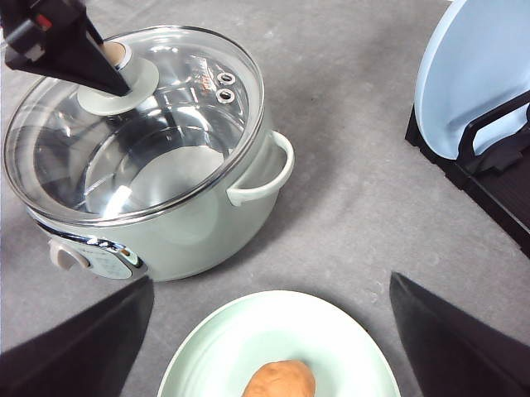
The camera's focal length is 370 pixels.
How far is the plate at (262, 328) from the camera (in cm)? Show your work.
Actual size ≈ 16.7 cm
Opposite edges: (182, 344), (375, 344)
Size in pixels = 375 - 182 = 193 px
Distance = focal length · actual size / size in pixels = 370 · 16.7 / 193 = 32.0 cm
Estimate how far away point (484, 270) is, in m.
0.364
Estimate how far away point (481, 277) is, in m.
0.361
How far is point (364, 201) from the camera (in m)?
0.421
